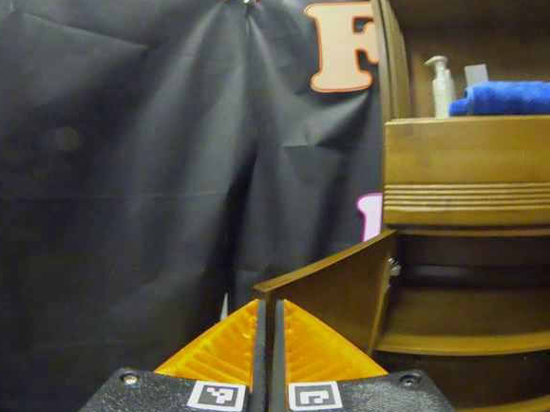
I want to know how far the spot at (x=169, y=287) is from the spot at (x=105, y=154). Measure in m. Answer: About 0.313 m apart.
How far does the camera sit from the spot at (x=169, y=287)? Measure in m. Answer: It's roughly 0.565 m from the lens.
does the spot at (x=402, y=337) exceed 0.2 m in distance from the camera Answer: Yes.
Based on this photo, what's the distance between the spot at (x=247, y=322) and the spot at (x=402, y=337)? Measure in m. Answer: The distance is about 0.384 m.
Distance of the spot at (x=105, y=154) from the lens? Measure in m. Answer: Close to 0.466 m.
Which is nearer to the camera, would you say: the spot at (x=247, y=322) or the spot at (x=188, y=196)? Answer: The spot at (x=247, y=322) is closest.
Work out which of the spot at (x=149, y=166) and the spot at (x=317, y=17) is closer to the camera. Answer: The closer one is the spot at (x=149, y=166).
Find the real distance, not the image one, between the spot at (x=149, y=166) and the spot at (x=188, y=196). Measure in m. Answer: Around 0.104 m, point to point.
